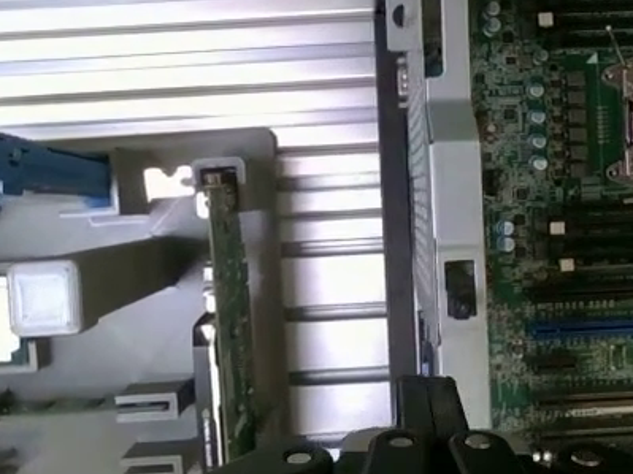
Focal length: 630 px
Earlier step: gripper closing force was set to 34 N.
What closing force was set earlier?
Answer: 34 N
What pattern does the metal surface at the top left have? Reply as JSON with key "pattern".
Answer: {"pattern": "horizontal stripes"}
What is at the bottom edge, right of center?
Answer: It is the robot's black gripper, with metal screws.
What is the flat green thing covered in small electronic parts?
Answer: a circuit board
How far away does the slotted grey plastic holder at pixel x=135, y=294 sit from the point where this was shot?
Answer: Approx. 0.32m.
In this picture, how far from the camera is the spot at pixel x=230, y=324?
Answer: Approx. 0.33m.
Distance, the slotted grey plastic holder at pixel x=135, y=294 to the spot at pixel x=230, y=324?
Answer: Approx. 0.05m.
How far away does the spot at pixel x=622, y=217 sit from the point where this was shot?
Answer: Approx. 0.34m.
